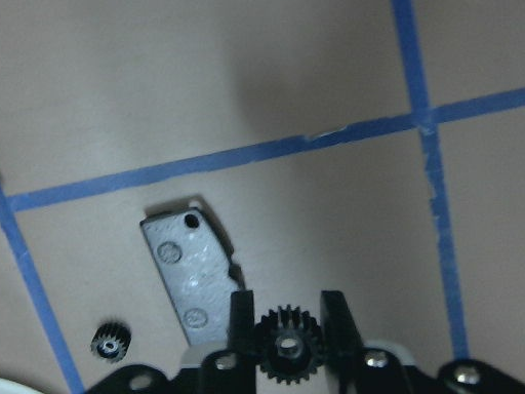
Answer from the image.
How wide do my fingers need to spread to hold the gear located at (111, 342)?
2.0 cm.

